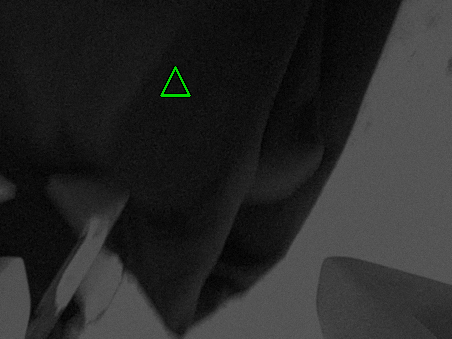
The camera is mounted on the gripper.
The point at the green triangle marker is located 11 cm from the end effector's fingertips.
